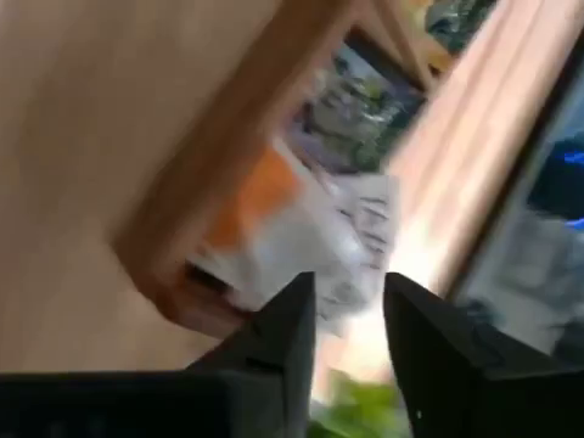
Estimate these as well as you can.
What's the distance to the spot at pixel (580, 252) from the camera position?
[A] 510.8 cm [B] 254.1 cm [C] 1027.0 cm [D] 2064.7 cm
[B]
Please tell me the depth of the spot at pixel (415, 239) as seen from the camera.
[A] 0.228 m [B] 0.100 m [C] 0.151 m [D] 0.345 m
[D]
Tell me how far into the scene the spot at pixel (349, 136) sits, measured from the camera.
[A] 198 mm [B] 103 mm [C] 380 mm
[A]
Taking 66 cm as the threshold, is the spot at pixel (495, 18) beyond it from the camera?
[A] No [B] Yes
[A]
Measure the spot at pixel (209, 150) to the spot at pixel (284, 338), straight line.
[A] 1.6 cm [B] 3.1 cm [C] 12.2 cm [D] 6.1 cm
[C]
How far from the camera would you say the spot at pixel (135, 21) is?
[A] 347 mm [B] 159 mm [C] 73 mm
[B]
